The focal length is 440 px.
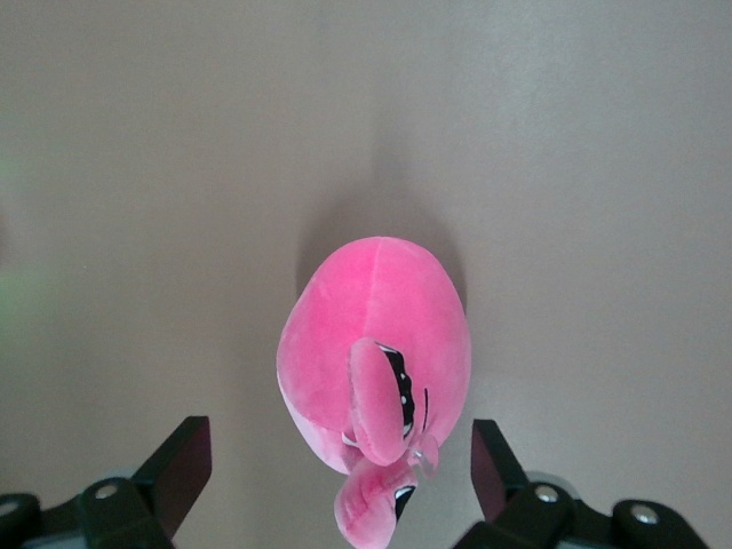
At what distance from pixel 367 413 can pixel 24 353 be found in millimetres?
487

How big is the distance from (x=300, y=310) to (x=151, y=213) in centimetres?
21.5

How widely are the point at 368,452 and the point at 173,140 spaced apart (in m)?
0.334

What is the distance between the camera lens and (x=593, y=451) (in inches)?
14.79

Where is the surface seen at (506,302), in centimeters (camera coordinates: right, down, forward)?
(11.3, 1.9, 36.7)

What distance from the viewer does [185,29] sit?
38.0 centimetres

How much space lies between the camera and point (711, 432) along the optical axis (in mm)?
350

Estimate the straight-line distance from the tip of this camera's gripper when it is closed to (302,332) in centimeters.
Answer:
14.1

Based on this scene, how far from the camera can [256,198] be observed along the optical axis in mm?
398

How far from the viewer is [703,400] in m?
0.347

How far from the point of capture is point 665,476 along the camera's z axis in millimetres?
366

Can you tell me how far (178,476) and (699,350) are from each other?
14.85 inches

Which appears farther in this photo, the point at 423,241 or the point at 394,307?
the point at 423,241

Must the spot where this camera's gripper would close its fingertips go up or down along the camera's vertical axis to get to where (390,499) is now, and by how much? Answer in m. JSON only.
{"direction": "down", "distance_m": 0.059}

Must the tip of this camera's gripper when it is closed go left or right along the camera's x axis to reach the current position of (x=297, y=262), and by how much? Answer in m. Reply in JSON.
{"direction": "left", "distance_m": 0.054}

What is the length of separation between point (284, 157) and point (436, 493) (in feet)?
1.114

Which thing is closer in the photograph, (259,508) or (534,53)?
(534,53)

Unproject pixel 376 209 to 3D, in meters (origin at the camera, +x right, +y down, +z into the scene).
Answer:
(0.006, -0.059, 0.375)

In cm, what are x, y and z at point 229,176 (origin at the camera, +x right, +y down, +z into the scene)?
(-12.6, -9.3, 39.9)

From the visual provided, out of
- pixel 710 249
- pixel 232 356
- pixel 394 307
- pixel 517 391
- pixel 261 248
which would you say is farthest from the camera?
pixel 232 356

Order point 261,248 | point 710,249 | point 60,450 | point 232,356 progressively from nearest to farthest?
point 710,249 < point 261,248 < point 232,356 < point 60,450

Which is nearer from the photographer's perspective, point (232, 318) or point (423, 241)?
point (423, 241)

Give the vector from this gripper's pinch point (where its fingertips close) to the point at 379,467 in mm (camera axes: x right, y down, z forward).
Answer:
(16, 44, 87)

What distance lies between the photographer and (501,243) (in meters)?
0.358

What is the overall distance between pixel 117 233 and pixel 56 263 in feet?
0.288

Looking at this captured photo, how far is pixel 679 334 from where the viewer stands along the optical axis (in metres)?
0.341

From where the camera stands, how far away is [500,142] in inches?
13.48
